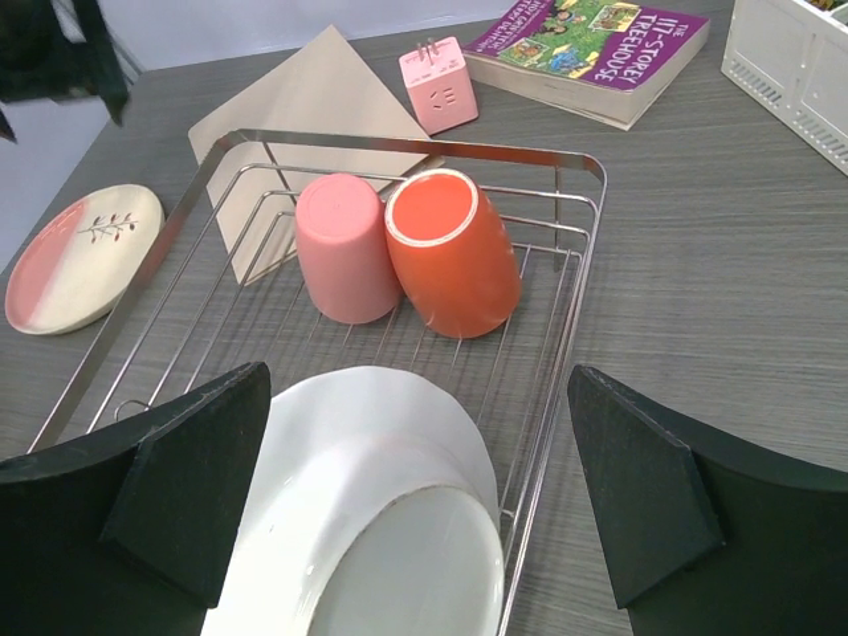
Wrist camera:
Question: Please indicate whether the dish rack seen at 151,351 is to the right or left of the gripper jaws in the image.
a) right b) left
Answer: b)

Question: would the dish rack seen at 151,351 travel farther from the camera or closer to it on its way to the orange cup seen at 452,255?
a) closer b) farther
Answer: a)

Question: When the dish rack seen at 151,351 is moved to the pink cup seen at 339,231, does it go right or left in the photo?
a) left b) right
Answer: b)

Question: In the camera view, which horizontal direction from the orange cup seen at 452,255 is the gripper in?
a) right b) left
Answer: b)

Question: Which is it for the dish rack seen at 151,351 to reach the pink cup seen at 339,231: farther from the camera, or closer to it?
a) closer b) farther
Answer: a)

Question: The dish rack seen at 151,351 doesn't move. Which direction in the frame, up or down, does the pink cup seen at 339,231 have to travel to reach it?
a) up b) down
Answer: b)

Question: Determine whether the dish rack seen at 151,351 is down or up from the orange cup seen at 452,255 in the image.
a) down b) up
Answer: a)

